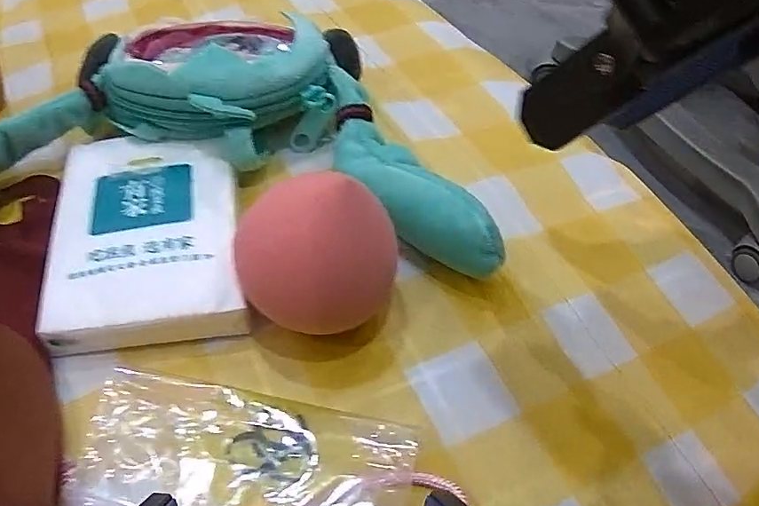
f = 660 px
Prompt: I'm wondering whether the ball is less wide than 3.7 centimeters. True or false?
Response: false

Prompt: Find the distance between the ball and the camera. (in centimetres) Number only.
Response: 19.0

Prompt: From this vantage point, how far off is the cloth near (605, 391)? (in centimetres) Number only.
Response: 20.3

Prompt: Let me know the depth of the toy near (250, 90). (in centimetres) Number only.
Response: 24.0

